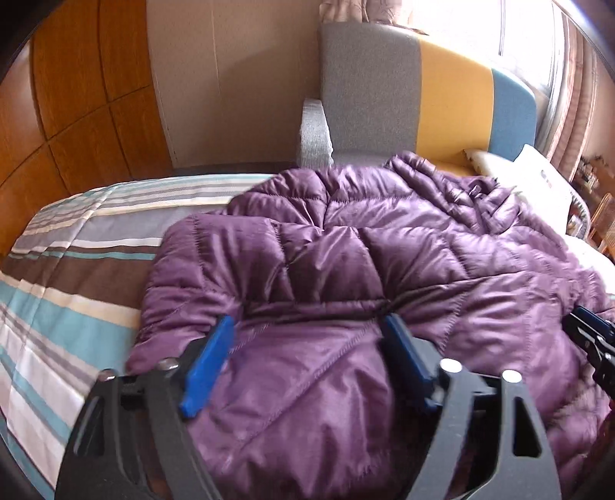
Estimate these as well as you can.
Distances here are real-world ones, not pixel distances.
The straight-line distance between the point at [325, 164] and the point at [255, 425] is 0.430 metres.
Measured from the camera, the closer of the point at [346, 80] and the point at [280, 161] is the point at [346, 80].
Between the point at [255, 425] and the point at [325, 164], the one more in the foreground is the point at [255, 425].
A straight line from the point at [402, 336] to the point at [233, 112] would be 1.314 metres long.
